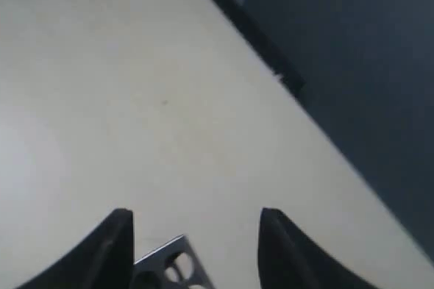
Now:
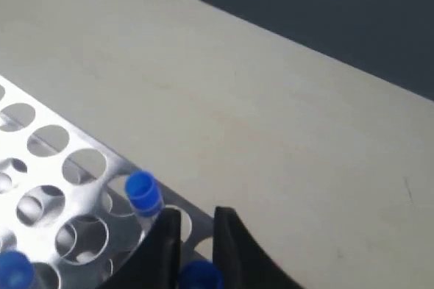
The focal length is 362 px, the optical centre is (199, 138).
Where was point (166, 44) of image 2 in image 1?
[330, 227]
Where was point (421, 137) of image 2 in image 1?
out of view
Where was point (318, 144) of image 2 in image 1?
out of view
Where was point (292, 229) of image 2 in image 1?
out of view
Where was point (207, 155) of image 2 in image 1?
out of view
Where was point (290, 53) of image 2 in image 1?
out of view
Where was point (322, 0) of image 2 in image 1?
out of view
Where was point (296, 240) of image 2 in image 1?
out of view
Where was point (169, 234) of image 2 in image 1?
on the gripper
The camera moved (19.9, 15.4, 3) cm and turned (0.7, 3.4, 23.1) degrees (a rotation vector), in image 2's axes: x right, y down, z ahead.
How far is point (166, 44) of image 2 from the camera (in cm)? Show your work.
Same point in image 1: (330, 227)
Lens distortion: small
Corrected for the turn = (330, 227) rotated by (-0.7, -3.4, -23.1) degrees = (332, 176)
Shift in x = 332 - 166 = 166 px
Pixels from centre = 332 - 199 = 133 px
Depth = (focal length × move right - pixels from centre × move ahead) / shift = (362 × 19.9 - 133 × 3) / 166 = (7203.8 - 399) / 166 = 6804.8 / 166 = 41.0 cm
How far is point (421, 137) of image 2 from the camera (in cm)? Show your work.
Same point in image 1: out of view, so can't triangulate
Estimated depth ≈ 35.1 cm
